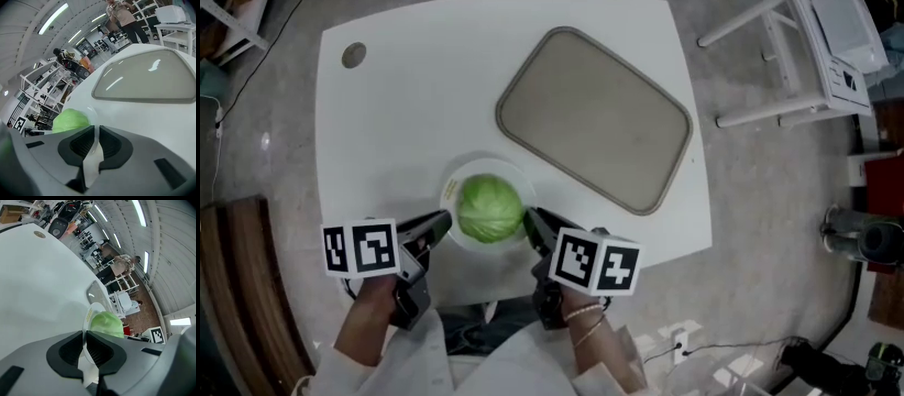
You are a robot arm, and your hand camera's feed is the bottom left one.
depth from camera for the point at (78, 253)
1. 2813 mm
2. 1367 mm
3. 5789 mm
1.
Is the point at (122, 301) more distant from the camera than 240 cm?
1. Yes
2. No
2.
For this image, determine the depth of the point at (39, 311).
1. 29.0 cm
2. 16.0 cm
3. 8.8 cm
3.
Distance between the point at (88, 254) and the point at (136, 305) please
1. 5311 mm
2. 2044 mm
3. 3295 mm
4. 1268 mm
3.
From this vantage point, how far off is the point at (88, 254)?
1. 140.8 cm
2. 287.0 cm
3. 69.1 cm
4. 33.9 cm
2.
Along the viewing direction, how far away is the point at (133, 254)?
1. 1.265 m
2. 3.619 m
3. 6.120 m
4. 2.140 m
2.
